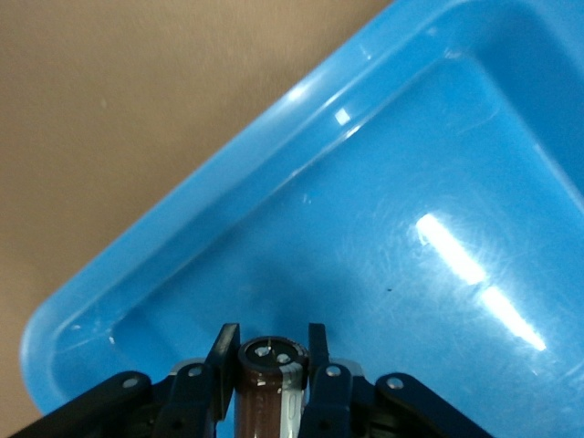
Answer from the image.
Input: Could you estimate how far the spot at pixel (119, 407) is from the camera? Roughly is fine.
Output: approximately 4 inches
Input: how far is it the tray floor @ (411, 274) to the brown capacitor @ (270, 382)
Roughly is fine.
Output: approximately 3 inches
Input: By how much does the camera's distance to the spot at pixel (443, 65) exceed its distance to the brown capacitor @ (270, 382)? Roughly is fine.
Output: approximately 1 inch
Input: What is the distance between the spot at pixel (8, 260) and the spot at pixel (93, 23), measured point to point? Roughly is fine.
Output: approximately 5 inches
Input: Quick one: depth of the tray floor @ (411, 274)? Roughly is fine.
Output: approximately 6 inches
